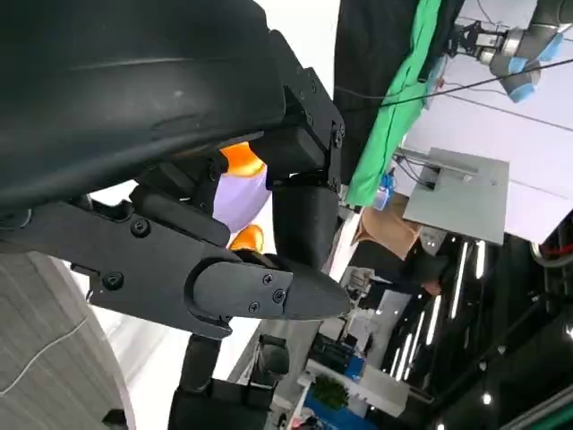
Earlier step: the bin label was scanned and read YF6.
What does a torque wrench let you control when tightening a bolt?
How much torque is applied
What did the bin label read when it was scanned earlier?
The bin label read YF6.
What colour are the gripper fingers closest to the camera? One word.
Black
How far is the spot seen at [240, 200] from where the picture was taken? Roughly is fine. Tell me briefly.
Estimated at 0.4 metres.
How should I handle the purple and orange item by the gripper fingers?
Close the fingers slowly and grip it lightly, so it doesn't get crushed or slip.
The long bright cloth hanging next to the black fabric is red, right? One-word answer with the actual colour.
Green
